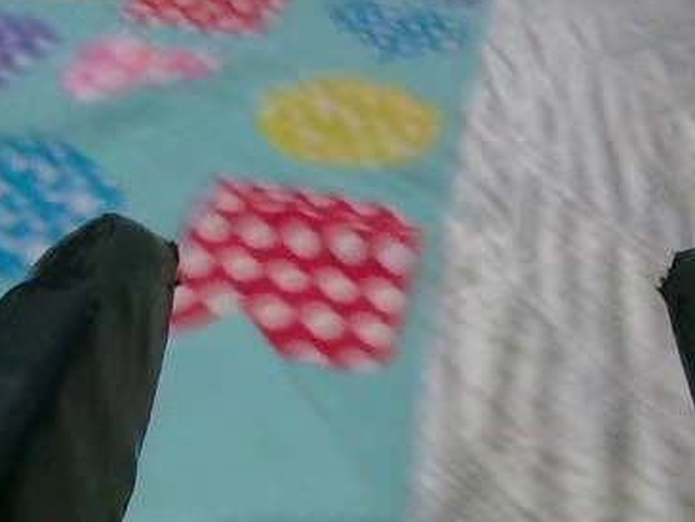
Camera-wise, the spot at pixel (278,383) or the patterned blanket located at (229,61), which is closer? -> The spot at pixel (278,383)
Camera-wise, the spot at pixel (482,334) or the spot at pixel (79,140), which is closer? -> The spot at pixel (482,334)
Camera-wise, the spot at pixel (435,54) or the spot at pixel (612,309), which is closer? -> The spot at pixel (612,309)
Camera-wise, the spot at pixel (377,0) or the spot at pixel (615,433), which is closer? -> The spot at pixel (615,433)
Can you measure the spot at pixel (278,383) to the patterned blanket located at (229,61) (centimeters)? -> 33.0 cm
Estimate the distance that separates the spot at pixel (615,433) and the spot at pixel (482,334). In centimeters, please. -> 8.5 cm
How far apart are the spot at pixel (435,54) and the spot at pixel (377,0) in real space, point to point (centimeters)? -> 11.3 cm
